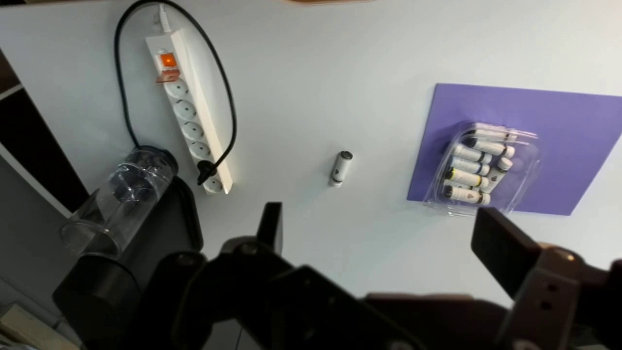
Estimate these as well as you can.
How far is the purple sheet at 574,146 from me, looking through this camera? 63.7 centimetres
From where the camera sits, does the white power strip at 198,112 lie nearer than pixel 592,273? (Y/N) N
Identify whichever of the black plug at 207,167 and pixel 388,73 lies farther from the camera. the black plug at 207,167
Say the depth of the small bottle at 342,167. 69.3 centimetres
Quick one: depth of pixel 501,301? 93.2 centimetres
Is pixel 500,311 nearer to the camera than pixel 165,111, or the other way round? pixel 500,311
Pixel 47,61 closer than 35 centimetres to the lens? (Y/N) N
